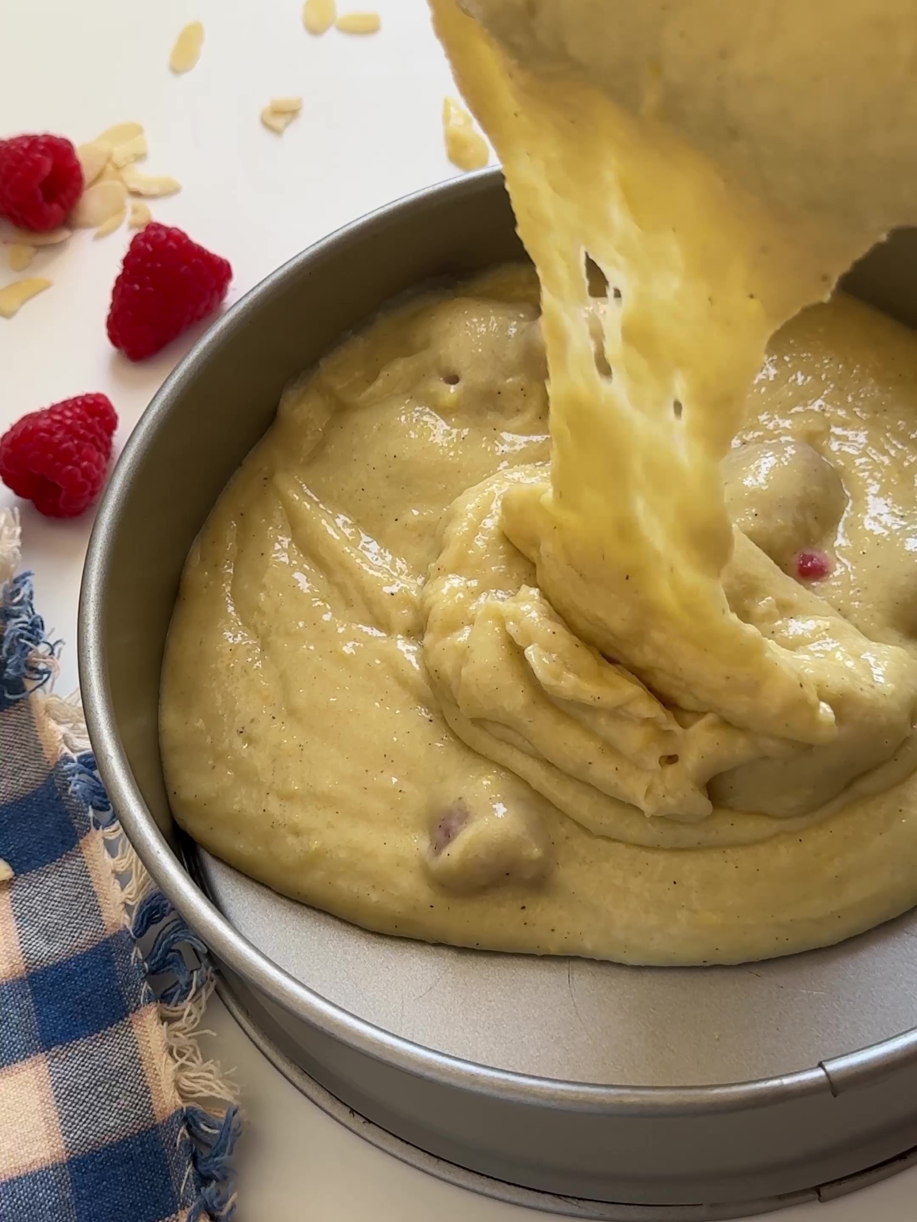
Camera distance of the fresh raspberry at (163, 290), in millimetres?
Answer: 344
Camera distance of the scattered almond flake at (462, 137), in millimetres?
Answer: 367
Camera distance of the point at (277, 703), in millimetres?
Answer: 301
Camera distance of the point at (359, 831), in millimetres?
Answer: 289
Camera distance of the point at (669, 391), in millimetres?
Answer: 260
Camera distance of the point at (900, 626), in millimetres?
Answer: 296
